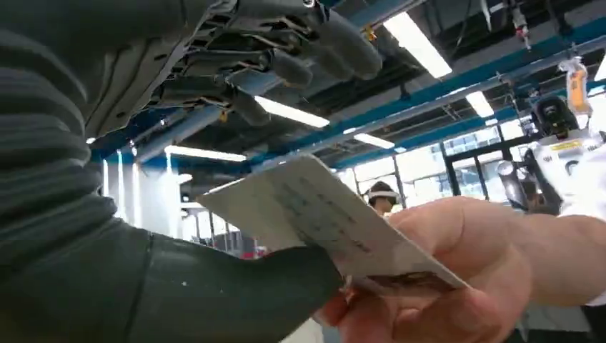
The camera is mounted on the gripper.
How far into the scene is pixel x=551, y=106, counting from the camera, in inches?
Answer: About 62.6 in from the camera.
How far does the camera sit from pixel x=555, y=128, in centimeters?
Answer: The depth is 156.6 cm.
